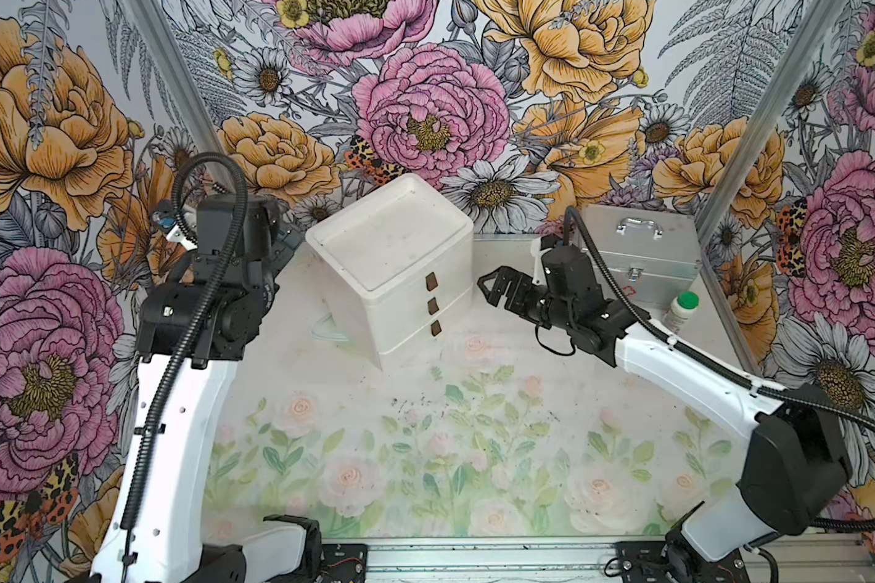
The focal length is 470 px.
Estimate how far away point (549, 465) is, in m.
0.866
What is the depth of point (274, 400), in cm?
95.1
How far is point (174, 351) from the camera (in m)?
0.379
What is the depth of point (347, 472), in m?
0.856
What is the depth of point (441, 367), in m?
0.993
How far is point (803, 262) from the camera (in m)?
0.911
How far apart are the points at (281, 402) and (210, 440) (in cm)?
55.7
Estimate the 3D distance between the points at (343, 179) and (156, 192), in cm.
39.2
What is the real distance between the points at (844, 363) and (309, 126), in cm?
113.4
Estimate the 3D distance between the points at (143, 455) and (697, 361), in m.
0.540
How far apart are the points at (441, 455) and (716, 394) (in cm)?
53.3
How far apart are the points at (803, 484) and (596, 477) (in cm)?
45.3
